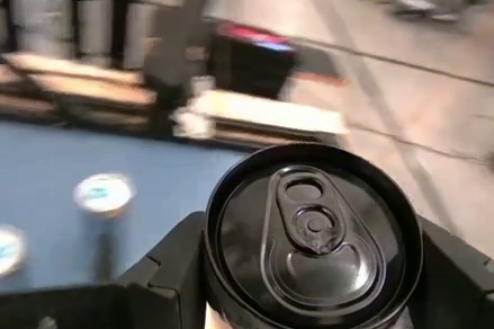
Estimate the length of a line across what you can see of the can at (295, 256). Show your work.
Actual size ≈ 5.4 cm
Opposite edges: (204, 256), (422, 256)
Size in the image = 422 - 204 = 218 px
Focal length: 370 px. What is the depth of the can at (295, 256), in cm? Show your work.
Distance = focal length * actual size / size in the image = 370 * 5.4 / 218 = 9.2 cm
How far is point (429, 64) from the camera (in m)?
3.527
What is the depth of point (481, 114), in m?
3.262
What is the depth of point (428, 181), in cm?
233.6
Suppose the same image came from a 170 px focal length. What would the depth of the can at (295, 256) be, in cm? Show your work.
Distance = focal length * actual size / size in the image = 170 * 5.4 / 218 = 4.2 cm
